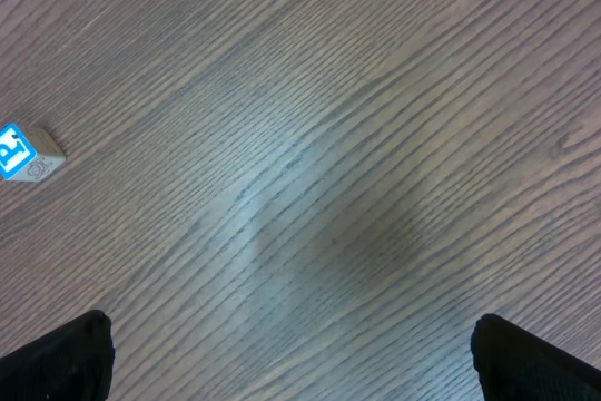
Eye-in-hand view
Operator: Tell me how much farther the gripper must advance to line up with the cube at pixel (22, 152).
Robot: 0.166 m
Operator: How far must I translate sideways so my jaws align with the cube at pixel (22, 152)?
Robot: Left: 0.194 m
